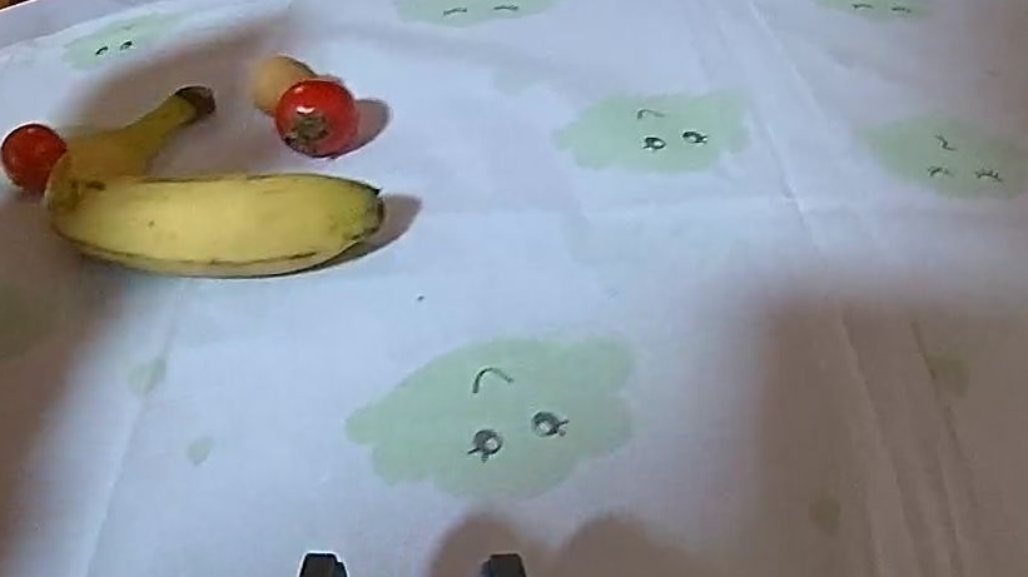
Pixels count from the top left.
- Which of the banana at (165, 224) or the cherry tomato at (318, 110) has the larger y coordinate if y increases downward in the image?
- The banana
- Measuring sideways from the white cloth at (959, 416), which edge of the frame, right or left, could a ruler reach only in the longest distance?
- Left
